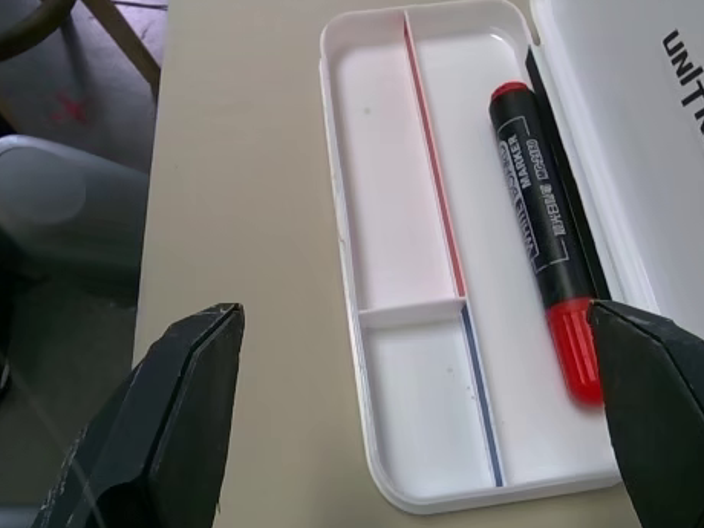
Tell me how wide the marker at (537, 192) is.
About 1.7 centimeters.
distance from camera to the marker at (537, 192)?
About 21.3 centimeters.
